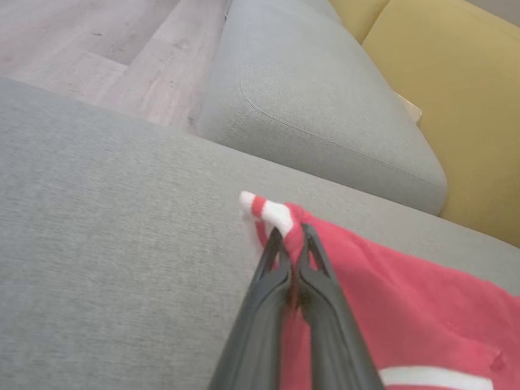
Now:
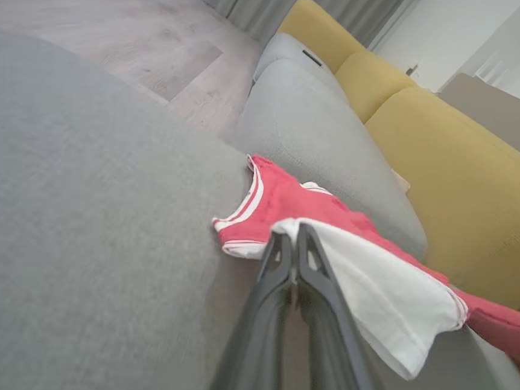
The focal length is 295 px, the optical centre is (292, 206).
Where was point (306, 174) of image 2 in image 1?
[283, 132]
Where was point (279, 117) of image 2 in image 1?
[242, 62]
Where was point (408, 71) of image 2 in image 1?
out of view
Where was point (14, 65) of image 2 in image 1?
out of view
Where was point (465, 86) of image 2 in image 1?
out of view
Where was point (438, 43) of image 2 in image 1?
out of view
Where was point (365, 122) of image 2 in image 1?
[361, 41]
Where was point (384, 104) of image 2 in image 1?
[382, 13]
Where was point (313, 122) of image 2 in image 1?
[289, 59]
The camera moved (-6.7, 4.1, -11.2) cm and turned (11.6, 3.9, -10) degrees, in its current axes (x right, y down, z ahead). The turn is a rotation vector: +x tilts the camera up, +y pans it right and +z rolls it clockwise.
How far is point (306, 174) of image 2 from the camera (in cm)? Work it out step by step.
Same point in image 1: (283, 132)
Lens distortion: small
Corrected for the turn = (283, 132) rotated by (-11.6, -3.9, 10) degrees = (271, 191)
Disparity in x = 271 - 306 = -35 px
Pixels from centre = 271 - 292 = -21 px
Depth = (focal length × move right - pixels from centre × move ahead) / disparity = (295 × (-6.7) - (-21) × (-11.2)) / (-35) = (-1976.5 - 235.2) / (-35) = -2211.7 / (-35) = 63.2 cm
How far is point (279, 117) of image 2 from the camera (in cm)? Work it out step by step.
Same point in image 1: (242, 62)
Lens distortion: small
Corrected for the turn = (242, 62) rotated by (-11.6, -3.9, 10) degrees = (245, 121)
Disparity in x = 245 - 279 = -34 px
Pixels from centre = 245 - 292 = -47 px
Depth = (focal length × move right - pixels from centre × move ahead) / disparity = (295 × (-6.7) - (-47) × (-11.2)) / (-34) = (-1976.5 - 526.4) / (-34) = -2502.9 / (-34) = 73.6 cm
